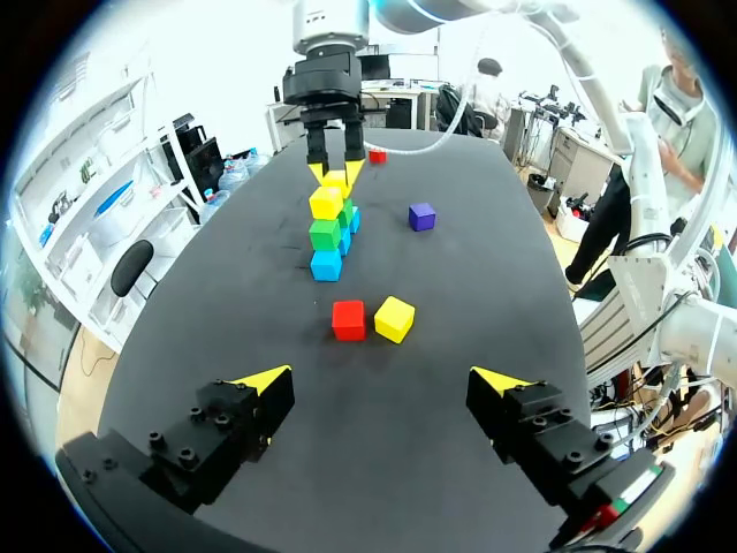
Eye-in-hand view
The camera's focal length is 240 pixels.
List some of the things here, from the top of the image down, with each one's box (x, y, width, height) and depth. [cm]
- black chair: [435, 84, 48, 53], 103.9 cm
- black chair: [473, 109, 26, 25], 144.9 cm
- plastic water bottle: [245, 147, 24, 29], 161.1 cm
- red cube: [368, 150, 19, 14], 51.7 cm
- plastic water bottle: [199, 189, 31, 36], 120.7 cm
- green cube: [337, 198, 17, 30], 30.9 cm
- purple cube: [409, 203, 27, 29], 34.1 cm
- green cube: [309, 220, 32, 31], 27.7 cm
- blue cube: [337, 228, 14, 29], 32.0 cm
- blue cube: [311, 249, 31, 33], 28.5 cm
- red cube: [332, 301, 34, 40], 23.6 cm

